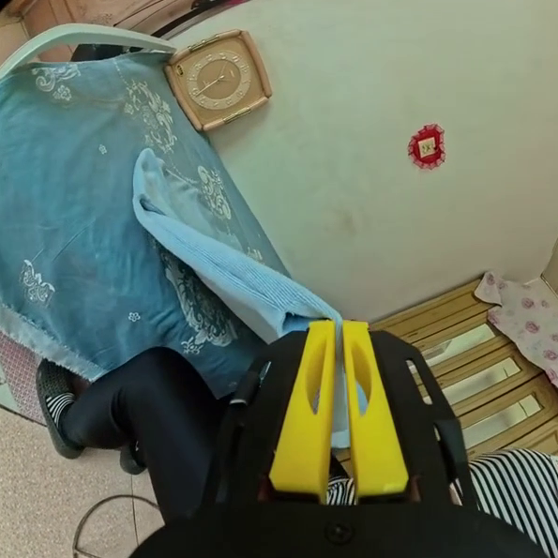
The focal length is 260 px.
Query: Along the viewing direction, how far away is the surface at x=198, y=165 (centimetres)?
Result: About 103 centimetres
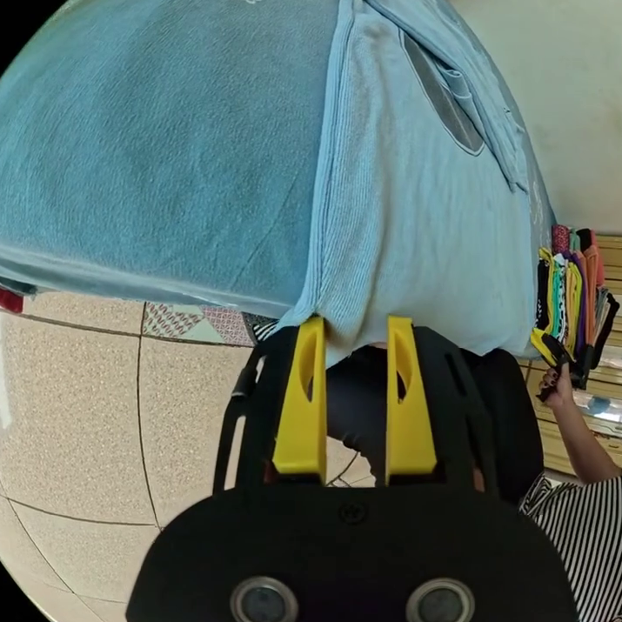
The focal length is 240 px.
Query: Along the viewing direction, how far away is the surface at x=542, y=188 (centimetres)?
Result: About 86 centimetres
